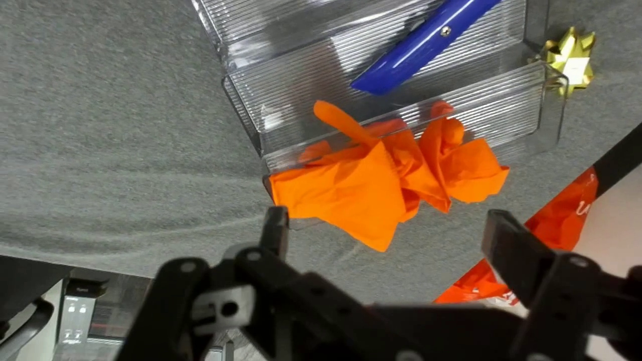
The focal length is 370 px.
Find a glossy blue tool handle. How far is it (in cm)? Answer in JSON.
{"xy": [426, 47], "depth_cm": 29.6}
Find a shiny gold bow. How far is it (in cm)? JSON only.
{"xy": [570, 59], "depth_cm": 33.7}
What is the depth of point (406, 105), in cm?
35.0
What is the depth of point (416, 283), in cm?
62.3
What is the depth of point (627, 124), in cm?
43.2
